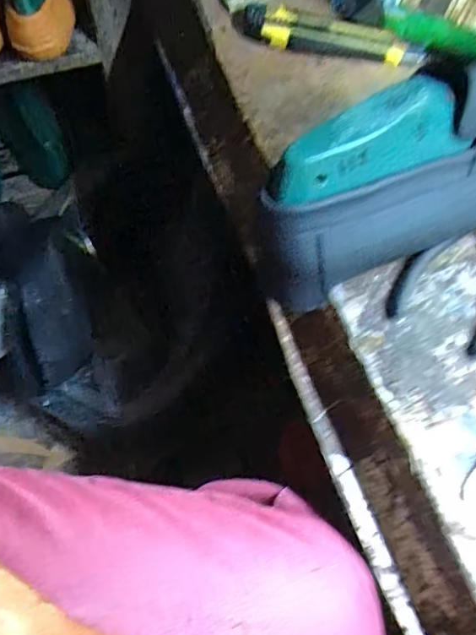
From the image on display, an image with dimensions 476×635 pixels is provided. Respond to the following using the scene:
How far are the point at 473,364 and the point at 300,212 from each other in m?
0.155

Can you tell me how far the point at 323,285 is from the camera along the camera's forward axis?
360 millimetres

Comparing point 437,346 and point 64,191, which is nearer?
point 437,346

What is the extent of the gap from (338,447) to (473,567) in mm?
110

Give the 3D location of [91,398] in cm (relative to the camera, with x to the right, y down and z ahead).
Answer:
(-19.7, 10.9, 71.2)

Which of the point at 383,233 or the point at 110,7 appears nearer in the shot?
the point at 383,233

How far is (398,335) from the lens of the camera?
36.1 cm

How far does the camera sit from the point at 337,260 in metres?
0.349

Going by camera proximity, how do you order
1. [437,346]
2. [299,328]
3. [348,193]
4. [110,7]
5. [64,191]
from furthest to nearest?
[64,191] > [110,7] > [299,328] > [437,346] > [348,193]

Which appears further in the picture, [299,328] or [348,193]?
[299,328]

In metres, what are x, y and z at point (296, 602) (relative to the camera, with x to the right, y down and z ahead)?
(0.035, 0.172, 0.320)

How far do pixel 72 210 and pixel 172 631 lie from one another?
66.5 cm

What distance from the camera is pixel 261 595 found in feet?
1.033

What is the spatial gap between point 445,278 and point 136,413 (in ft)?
1.470

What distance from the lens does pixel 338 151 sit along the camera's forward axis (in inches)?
12.10

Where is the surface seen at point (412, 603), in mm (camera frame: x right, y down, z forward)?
(110, 180, 336)

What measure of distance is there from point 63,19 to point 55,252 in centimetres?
30.0

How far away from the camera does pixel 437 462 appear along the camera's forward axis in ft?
1.068

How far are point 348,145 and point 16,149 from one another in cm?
72.2

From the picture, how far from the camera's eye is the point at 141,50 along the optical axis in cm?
66.2

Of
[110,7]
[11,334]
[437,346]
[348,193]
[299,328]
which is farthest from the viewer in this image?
[11,334]

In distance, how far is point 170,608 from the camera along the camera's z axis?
0.981 feet

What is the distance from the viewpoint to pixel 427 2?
0.439 metres
